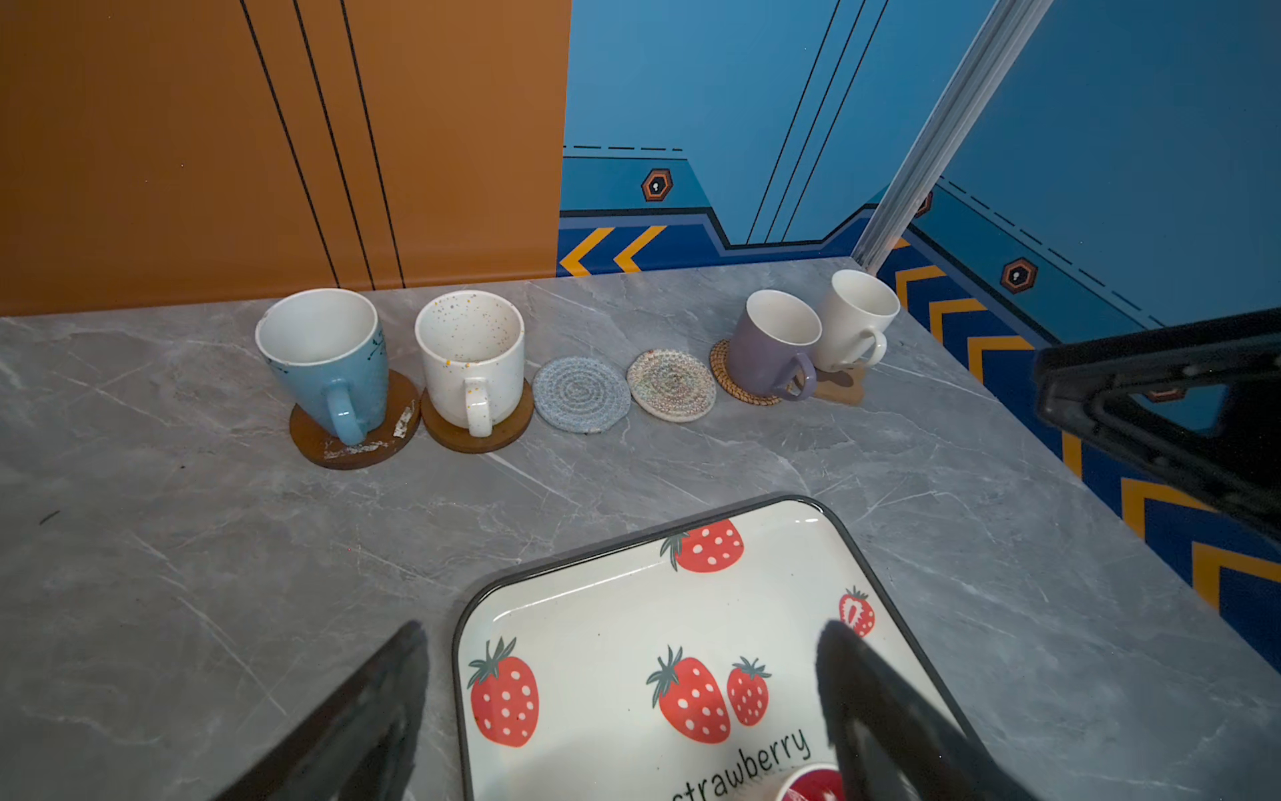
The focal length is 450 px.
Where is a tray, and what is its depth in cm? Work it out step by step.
Location: (616, 649)
Opposite edges: (458, 719), (899, 614)
Size in pixels = √((899 - 458)² + (719 - 614)²) = 453 px
True size ≈ 35.7 cm
Depth = focal length × true size / size in pixels = 450 × 35.7 / 453 = 35.5 cm
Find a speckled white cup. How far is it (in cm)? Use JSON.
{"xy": [469, 329], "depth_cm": 43.7}
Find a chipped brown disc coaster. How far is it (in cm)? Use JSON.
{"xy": [317, 443], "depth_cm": 39.9}
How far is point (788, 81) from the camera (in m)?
0.575
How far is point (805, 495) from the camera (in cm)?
46.7
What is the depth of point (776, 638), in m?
0.369
